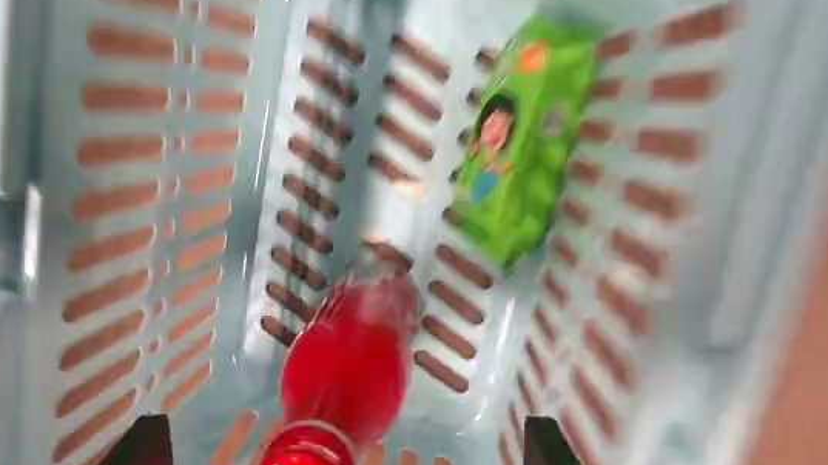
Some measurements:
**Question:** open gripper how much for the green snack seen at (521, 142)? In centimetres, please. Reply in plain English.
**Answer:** The green snack seen at (521, 142) is roughly 5.0 cm across.

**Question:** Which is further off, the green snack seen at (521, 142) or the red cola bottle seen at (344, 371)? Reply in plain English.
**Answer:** Measured from the camera, the farther of the green snack seen at (521, 142) and the red cola bottle seen at (344, 371) is the green snack.

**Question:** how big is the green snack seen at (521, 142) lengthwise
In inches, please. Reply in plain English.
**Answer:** Tip to tip, the green snack seen at (521, 142) measures about 4.7 in.

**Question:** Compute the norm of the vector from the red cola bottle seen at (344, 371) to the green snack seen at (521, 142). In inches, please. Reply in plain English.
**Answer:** Between the red cola bottle seen at (344, 371) and the green snack seen at (521, 142), the distance is 5.5 in.

